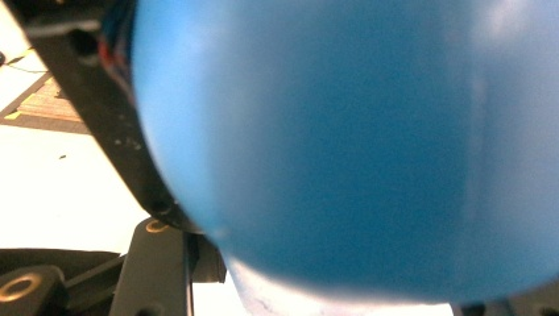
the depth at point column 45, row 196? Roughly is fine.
1.09 metres.
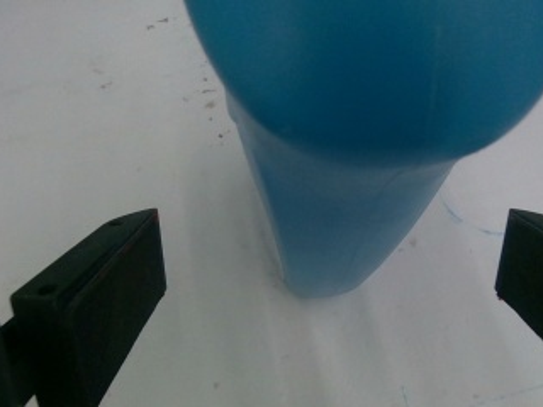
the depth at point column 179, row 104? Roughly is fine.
0.23 metres.
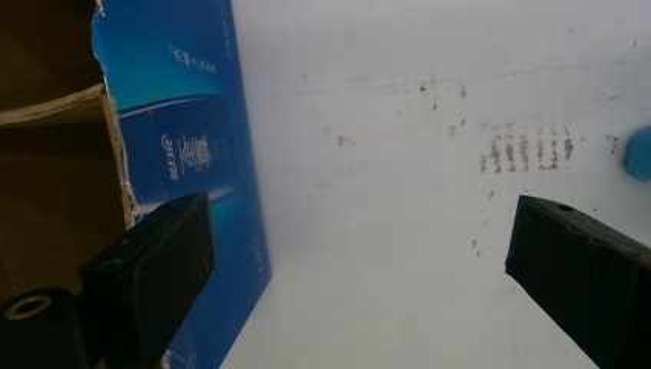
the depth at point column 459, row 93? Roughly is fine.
0.26 metres.
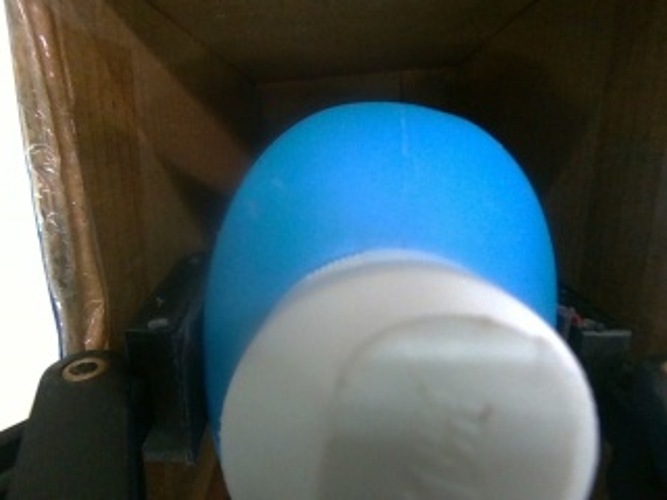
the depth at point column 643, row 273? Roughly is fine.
0.08 metres.
